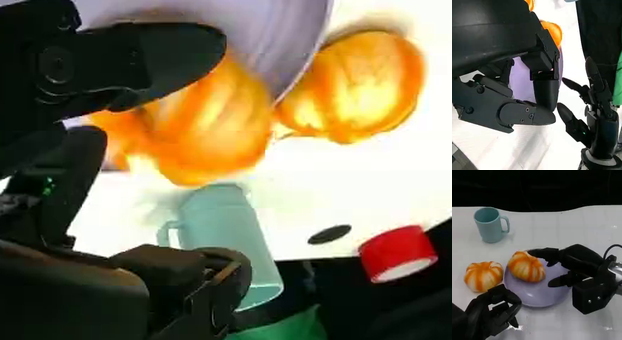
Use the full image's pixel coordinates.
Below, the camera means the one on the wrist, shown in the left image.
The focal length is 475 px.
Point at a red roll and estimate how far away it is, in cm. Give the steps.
Pixel: (398, 251)
Endpoints: (362, 267), (429, 242)
Apparent span = sqrt((429 - 362)^2 + (267 - 242)^2) = 72 px
True span: about 9.7 cm
Depth = focal length * true span / apparent span = 475 * 9.7 / 72 = 64.0 cm
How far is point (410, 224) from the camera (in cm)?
65.2
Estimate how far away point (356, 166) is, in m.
0.442
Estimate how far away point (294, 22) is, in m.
0.237
